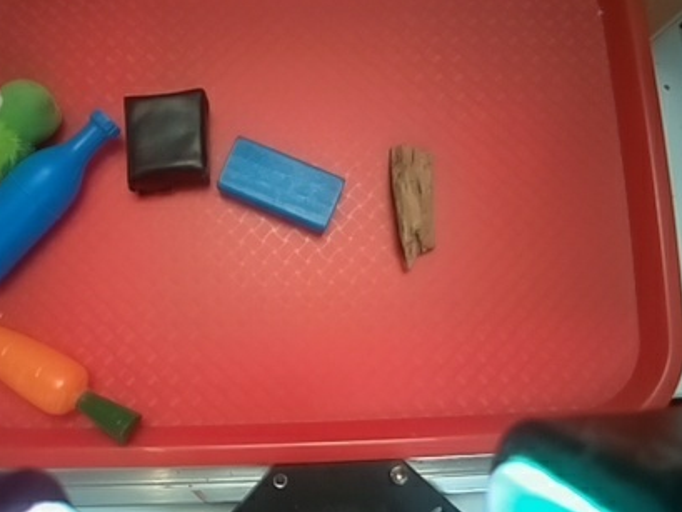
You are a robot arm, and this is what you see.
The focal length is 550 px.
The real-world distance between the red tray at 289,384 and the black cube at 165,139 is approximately 14.1 cm.
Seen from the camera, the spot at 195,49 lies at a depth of 31.2 cm.
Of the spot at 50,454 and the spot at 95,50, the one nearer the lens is the spot at 50,454.
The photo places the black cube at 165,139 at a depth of 27.8 cm.
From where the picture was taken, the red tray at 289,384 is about 28.2 cm away.
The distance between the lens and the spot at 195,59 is 31.1 cm.
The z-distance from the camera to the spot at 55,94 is 30.0 cm.
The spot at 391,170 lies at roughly 30.5 cm from the camera.
